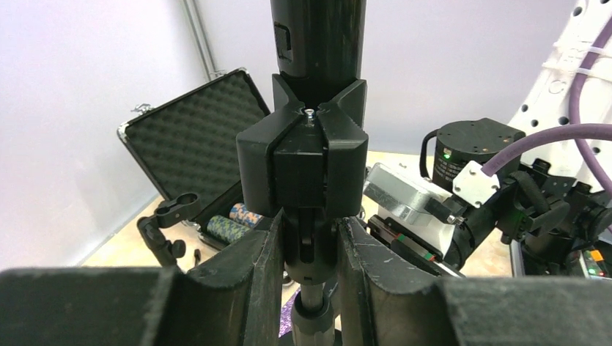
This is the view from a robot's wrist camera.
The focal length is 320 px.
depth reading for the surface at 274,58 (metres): 0.790
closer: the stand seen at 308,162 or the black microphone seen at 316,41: stand
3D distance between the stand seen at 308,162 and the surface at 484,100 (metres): 0.700
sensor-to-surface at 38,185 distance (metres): 0.545
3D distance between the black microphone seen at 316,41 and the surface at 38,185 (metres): 0.635
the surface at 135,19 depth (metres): 0.672
